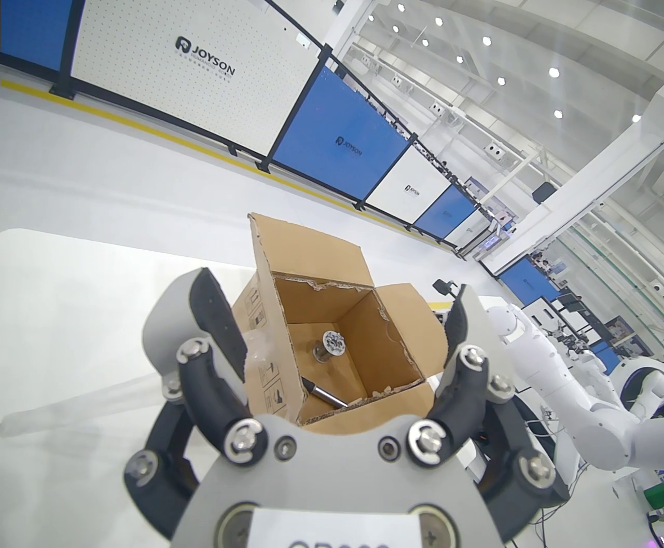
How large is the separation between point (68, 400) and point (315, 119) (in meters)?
2.534

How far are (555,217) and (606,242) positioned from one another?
2.414 meters

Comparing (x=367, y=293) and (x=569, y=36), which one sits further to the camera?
(x=569, y=36)

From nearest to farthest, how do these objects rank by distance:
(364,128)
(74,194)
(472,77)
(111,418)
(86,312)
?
(111,418) < (86,312) < (74,194) < (364,128) < (472,77)

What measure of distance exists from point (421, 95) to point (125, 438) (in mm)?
8520

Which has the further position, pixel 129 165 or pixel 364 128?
pixel 364 128

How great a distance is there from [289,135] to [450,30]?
743.2cm

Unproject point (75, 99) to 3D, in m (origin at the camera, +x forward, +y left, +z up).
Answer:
(1.411, 1.666, 1.110)

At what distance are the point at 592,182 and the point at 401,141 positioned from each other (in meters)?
4.184

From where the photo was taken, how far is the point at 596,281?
18.456ft

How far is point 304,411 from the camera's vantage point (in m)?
0.454

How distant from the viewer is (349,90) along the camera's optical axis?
2.159 meters

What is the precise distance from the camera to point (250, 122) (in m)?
2.053

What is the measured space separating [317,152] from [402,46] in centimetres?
675.2

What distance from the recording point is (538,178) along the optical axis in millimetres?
5828

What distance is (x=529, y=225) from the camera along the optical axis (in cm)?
497.6

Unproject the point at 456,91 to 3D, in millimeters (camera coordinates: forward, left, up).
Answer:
(6808, -3395, 5244)

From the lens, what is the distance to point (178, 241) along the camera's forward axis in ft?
4.204

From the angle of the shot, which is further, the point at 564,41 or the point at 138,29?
the point at 564,41

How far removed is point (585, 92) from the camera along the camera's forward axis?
4.952 m

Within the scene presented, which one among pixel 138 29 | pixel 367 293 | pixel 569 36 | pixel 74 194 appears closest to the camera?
pixel 367 293

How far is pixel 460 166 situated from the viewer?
6877mm

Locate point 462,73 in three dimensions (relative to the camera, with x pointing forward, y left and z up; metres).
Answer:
(6.719, -3.551, 5.740)
